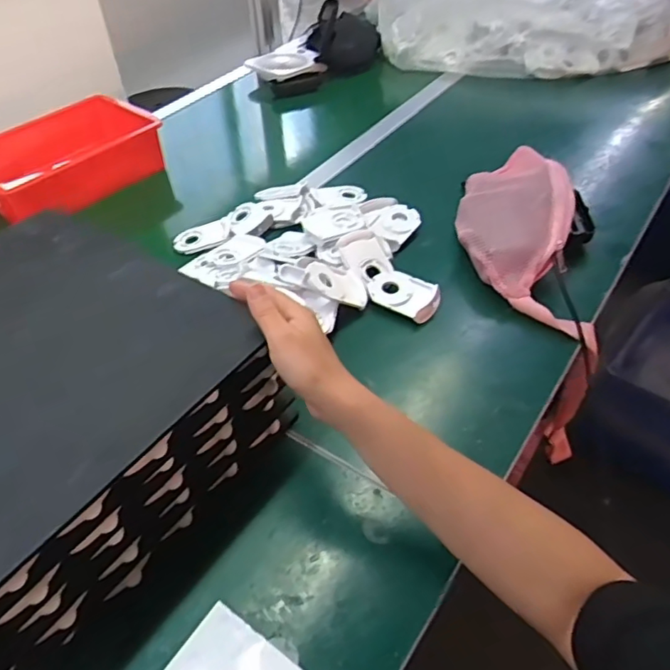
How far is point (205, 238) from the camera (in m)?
0.81
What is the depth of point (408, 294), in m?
0.68
